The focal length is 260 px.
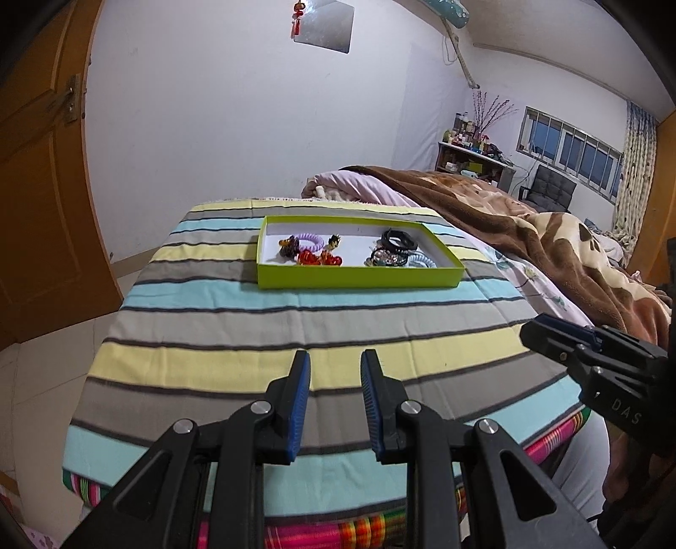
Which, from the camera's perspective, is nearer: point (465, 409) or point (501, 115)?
point (465, 409)

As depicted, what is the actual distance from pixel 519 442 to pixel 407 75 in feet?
7.318

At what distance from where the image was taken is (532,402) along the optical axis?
194mm

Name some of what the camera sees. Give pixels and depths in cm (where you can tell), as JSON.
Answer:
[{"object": "tray", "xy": [359, 279], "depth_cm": 31.1}, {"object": "blanket-covered bed", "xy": [527, 236], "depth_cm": 65.8}, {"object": "window", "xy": [570, 152]}, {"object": "cloth", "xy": [295, 330], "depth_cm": 25.4}]

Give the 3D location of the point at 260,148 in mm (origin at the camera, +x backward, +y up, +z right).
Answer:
(-1222, 775, -395)

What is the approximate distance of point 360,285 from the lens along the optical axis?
317 mm

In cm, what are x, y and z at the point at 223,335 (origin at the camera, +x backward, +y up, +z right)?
(-23.4, -4.4, -10.7)

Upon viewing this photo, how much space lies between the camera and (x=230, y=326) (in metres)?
0.246

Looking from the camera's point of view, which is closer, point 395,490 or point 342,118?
point 395,490

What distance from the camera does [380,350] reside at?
246 mm

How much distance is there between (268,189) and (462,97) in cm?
232.6

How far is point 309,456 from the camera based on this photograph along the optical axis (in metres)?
0.155

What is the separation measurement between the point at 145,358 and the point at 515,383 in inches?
14.86

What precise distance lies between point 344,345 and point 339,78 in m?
1.648

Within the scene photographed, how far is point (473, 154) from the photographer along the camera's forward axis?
1.987 metres

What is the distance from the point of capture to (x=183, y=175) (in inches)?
41.24

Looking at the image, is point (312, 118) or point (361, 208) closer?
point (361, 208)

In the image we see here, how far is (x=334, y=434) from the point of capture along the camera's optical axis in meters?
0.172
